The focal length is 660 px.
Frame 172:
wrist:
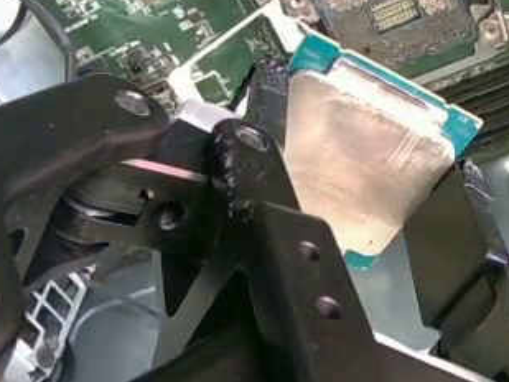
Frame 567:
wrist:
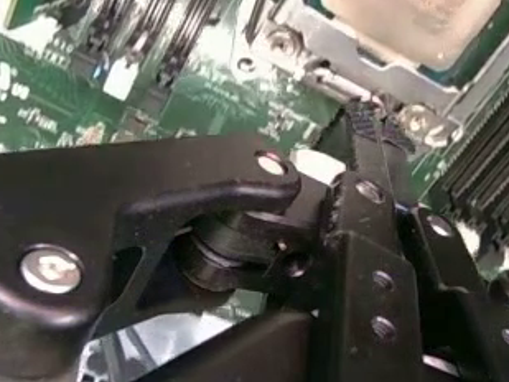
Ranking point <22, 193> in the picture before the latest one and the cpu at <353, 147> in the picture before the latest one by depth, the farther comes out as the cpu at <353, 147> in the picture before the latest one.
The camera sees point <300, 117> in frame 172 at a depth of 14 cm.
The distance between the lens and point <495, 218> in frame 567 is 21 cm.
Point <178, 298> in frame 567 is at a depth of 11 cm.
